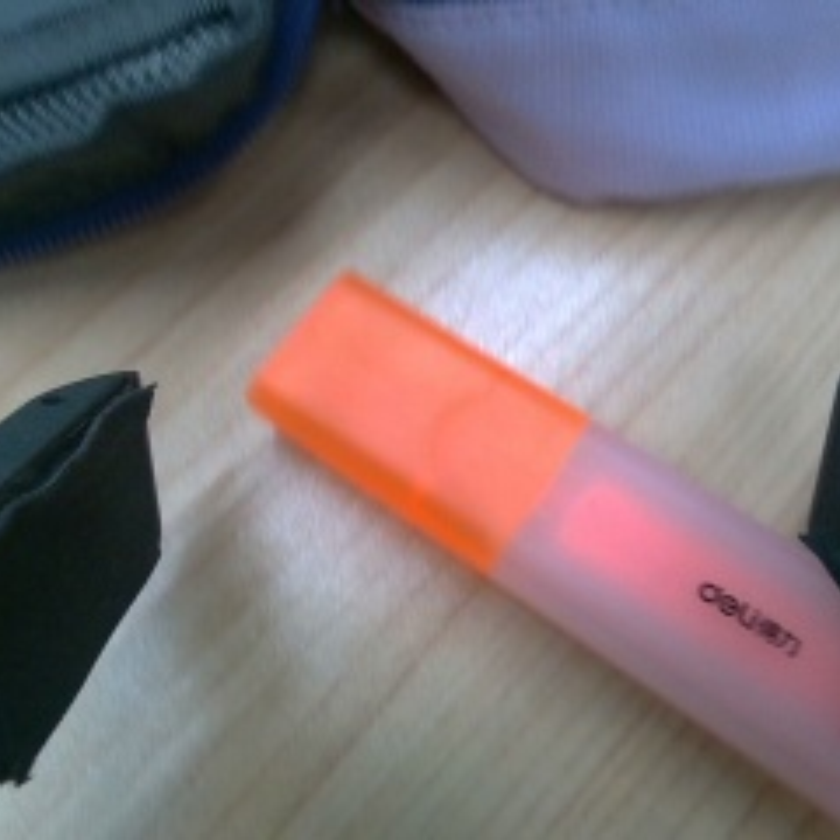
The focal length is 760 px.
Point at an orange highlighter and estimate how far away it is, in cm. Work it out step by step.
Location: (680, 586)
Endpoints: (643, 682), (752, 523)
Span in pixels = √((752 - 643)² + (682 - 523)²) = 193 px
True span ≈ 2.3 cm
Distance = focal length × true span / span in pixels = 760 × 2.3 / 193 = 9.1 cm
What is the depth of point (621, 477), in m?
0.093
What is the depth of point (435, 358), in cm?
10.0
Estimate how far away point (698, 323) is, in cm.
11.8
